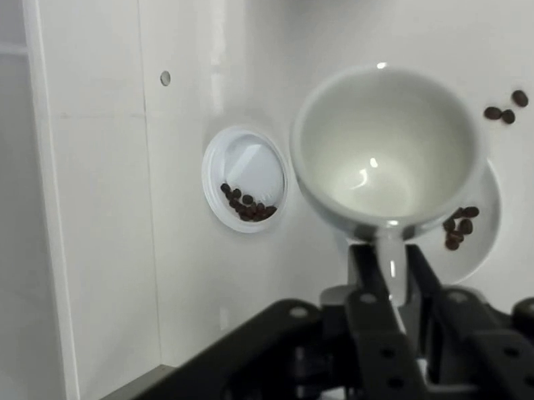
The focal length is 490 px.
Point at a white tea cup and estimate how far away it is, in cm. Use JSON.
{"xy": [385, 136], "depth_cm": 18.5}
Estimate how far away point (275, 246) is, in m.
0.44
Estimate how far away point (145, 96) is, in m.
0.49
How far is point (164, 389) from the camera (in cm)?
9.3
